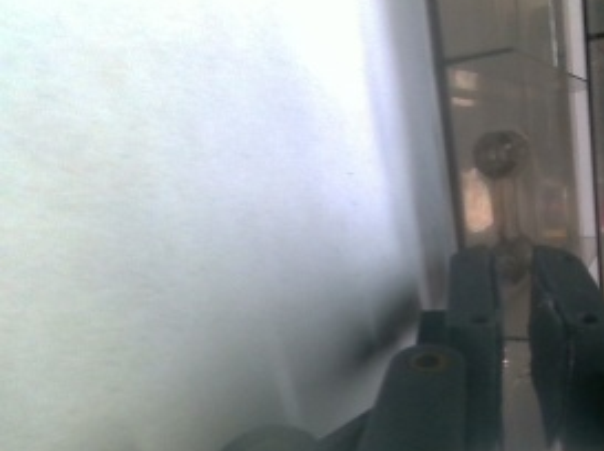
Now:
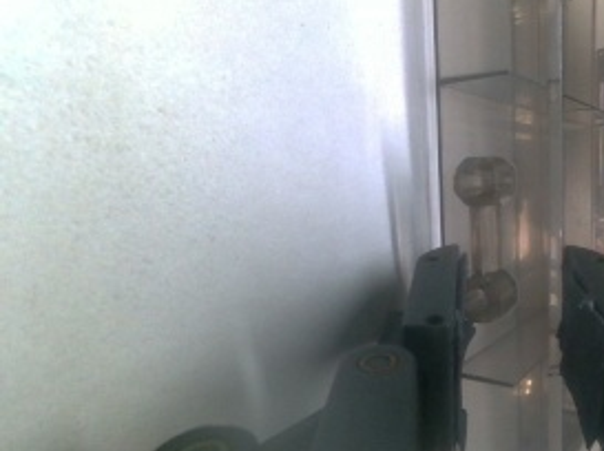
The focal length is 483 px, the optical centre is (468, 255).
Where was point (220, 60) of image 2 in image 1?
out of view
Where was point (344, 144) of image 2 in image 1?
[159, 134]
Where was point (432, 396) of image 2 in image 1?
on the gripper
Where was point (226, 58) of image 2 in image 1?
out of view
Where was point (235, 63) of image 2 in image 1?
out of view
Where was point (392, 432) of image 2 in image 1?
on the gripper
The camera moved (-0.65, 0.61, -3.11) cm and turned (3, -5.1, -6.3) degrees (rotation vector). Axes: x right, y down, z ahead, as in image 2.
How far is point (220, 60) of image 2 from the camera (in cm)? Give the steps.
Same point in image 1: out of view, so can't triangulate
Depth by eye: about 7.1 cm
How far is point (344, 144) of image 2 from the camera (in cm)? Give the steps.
Same point in image 1: (159, 134)
Lens distortion: small
With the camera's turn undone = (159, 134) rotated by (-3, 5.1, 6.3) degrees = (232, 137)
Parallax in x = 232 - 344 = -112 px
Pixels from centre = 232 - 468 = -236 px
Depth = (focal length * move right - pixels from centre * move ahead) / parallax = (483 * (-0.65) - (-236) * (-3.11)) / (-112) = (-313.95 - 733.96) / (-112) = -1047.91 / (-112) = 9.4 cm
